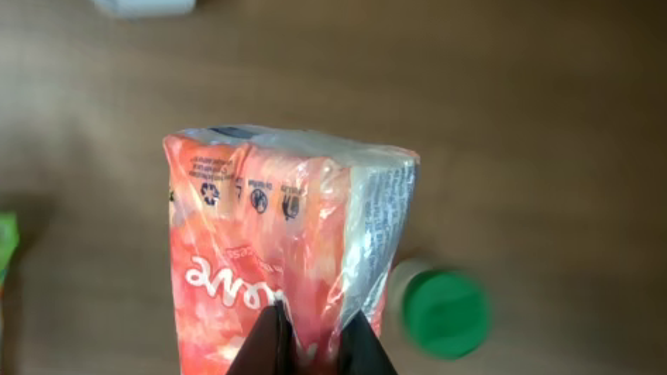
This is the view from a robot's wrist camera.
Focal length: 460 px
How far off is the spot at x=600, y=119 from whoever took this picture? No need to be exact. 18 inches or so.
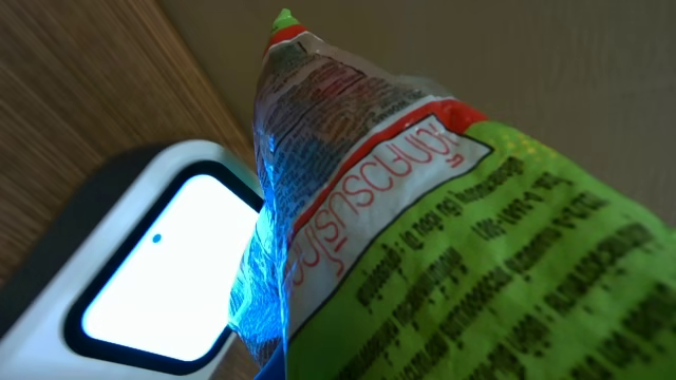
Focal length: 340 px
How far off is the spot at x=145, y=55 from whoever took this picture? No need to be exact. 8 inches or so.
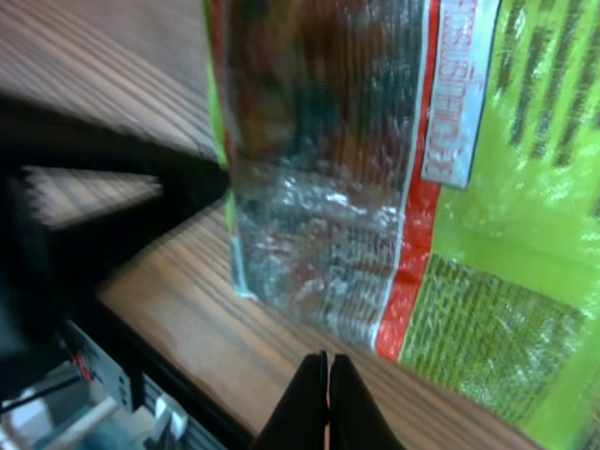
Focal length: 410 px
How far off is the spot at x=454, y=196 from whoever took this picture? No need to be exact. 4 inches or so.
